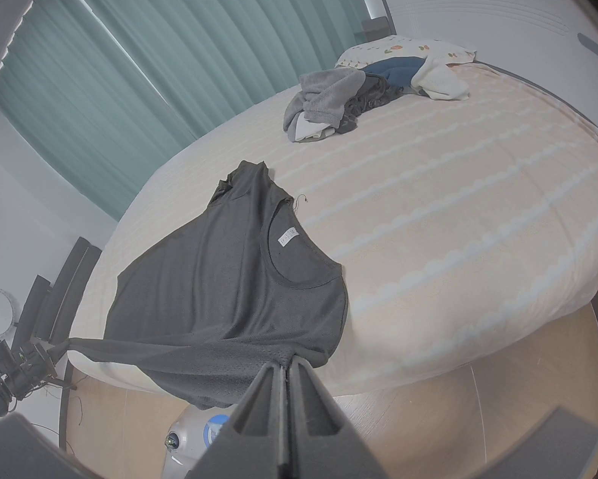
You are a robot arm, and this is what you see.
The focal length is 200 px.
The spot at column 164, row 209 has a depth from the camera of 0.623 meters.
Weighing the spot at column 397, row 287 against the spot at column 166, row 148 for camera distance, the nearer is the spot at column 397, row 287.
From the lens, the spot at column 391, row 243 is about 0.229 meters away.
The depth of the spot at column 239, row 297 is 0.254 meters.
Measured from the camera, the closer of the spot at column 160, row 311 and the spot at column 207, row 135 is the spot at column 160, row 311.
Straight-line distance, the spot at column 166, row 148 to the spot at column 160, row 311: 1.828 meters.
